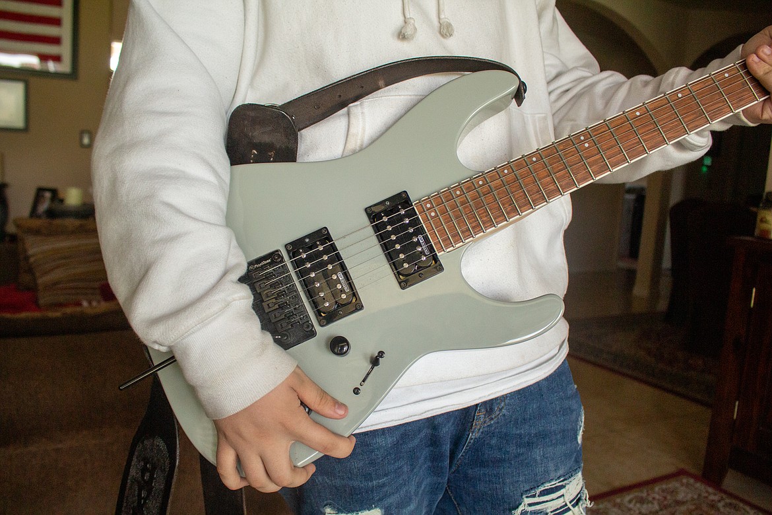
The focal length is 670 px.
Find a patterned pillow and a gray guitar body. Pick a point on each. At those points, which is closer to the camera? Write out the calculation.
Patterned pillow: at (63, 259), depth ~ 206.9 cm
Gray guitar body: at (367, 265), depth ~ 60.2 cm
Depths: 60.2 < 206.9
Closer to the camera: gray guitar body
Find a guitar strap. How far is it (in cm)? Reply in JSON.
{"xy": [327, 100], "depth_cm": 61.1}
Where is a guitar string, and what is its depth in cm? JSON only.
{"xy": [598, 146], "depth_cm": 65.3}
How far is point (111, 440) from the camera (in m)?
1.009
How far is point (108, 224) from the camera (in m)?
0.532
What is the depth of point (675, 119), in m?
0.665
